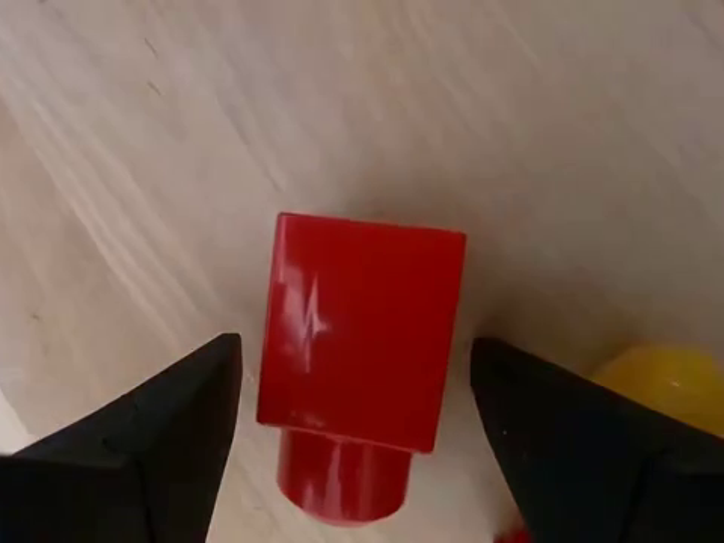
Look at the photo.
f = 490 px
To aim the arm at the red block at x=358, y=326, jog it 0.4 centimeters left and 2.2 centimeters up.
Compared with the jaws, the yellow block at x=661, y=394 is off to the right.
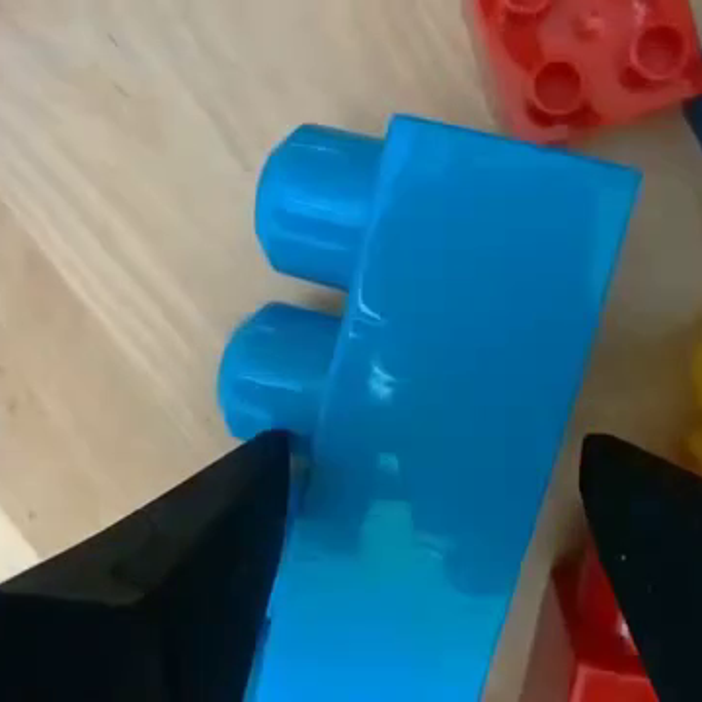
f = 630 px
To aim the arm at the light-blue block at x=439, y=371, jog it 0.2 centimeters left and 2.0 centimeters up.
